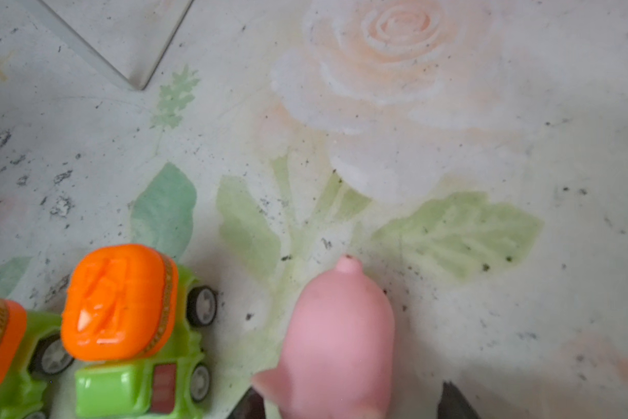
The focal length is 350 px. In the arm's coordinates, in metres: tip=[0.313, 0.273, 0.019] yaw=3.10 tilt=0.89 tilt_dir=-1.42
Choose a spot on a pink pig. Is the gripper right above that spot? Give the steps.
Pink pig: pixel (327, 385)
Spot straight below the gripper: (347, 405)
Error right in the picture ≈ -0.001 m
Error up in the picture ≈ 0.005 m
Picture right, in the arm's axes = (cos(yaw), sin(yaw)) = (cos(3.10), sin(3.10)) = (-0.999, 0.042)
Picture up, in the arm's axes = (-sin(yaw), cos(yaw)) = (-0.042, -0.999)
Move = error right * picture right + error up * picture up = -0.001 * (-0.999, 0.042) + 0.005 * (-0.042, -0.999) = (0.001, -0.005) m
Target = tip + move = (0.313, 0.273) + (0.001, -0.005) = (0.314, 0.268) m
Length of the move = sqrt(0.001^2 + (-0.005)^2) = 0.005 m
Lined up (within 0.02 m)? 0.005 < 0.02, so yes
